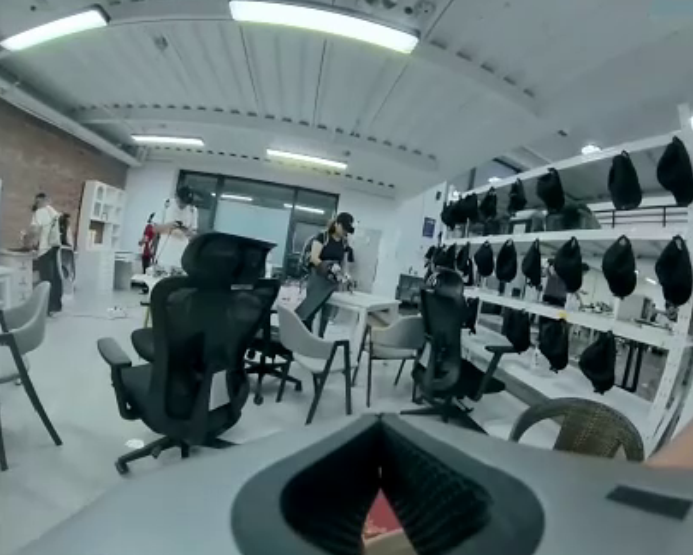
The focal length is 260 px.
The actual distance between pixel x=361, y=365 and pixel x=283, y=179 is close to 12 feet.
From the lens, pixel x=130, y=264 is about 13 feet away.
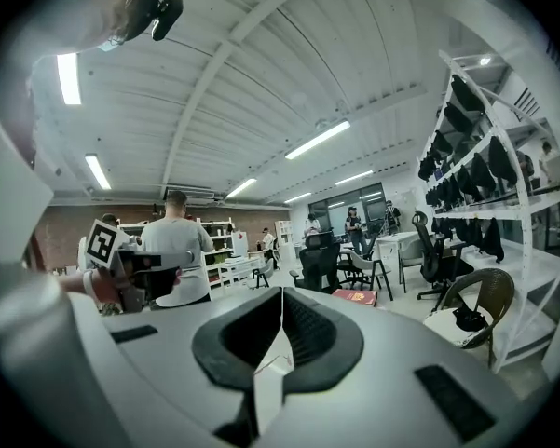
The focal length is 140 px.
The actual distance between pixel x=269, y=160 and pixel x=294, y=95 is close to 5 feet.
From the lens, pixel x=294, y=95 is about 4 feet away.
